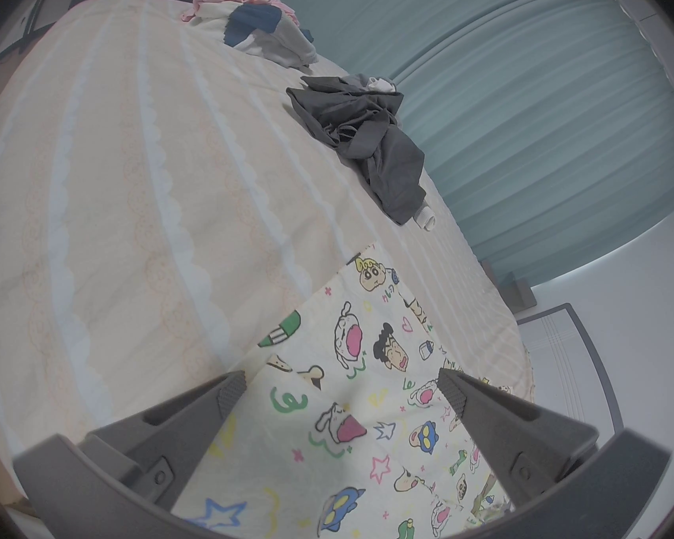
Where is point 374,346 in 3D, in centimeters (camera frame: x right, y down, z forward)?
(3.7, 7.6, 19.3)

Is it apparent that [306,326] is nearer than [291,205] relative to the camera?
Yes

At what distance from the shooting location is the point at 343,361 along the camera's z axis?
16.1cm

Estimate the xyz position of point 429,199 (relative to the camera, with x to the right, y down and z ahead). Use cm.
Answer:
(35.1, -26.6, 71.7)

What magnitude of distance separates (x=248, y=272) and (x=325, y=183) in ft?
0.56

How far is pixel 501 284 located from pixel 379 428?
68.74 inches

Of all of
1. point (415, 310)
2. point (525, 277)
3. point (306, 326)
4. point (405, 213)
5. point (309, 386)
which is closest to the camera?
point (309, 386)

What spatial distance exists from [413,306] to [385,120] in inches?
12.35

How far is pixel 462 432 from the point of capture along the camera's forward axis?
0.782 ft

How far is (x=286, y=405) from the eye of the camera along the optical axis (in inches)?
4.29

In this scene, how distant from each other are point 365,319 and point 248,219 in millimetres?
141

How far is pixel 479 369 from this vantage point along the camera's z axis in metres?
0.38

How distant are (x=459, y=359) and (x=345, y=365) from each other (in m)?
0.29

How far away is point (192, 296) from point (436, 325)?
1.112 feet

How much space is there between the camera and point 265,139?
21.3 centimetres

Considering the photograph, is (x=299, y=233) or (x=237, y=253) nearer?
(x=237, y=253)

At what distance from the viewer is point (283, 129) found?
246mm

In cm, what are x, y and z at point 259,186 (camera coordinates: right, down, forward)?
(-7.3, -7.9, 17.9)

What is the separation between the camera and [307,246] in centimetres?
19.0

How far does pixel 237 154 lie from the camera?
0.17m

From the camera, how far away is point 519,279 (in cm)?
123.3

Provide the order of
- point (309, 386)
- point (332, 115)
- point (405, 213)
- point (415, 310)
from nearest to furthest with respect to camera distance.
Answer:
1. point (309, 386)
2. point (415, 310)
3. point (332, 115)
4. point (405, 213)

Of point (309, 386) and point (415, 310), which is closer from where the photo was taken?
point (309, 386)
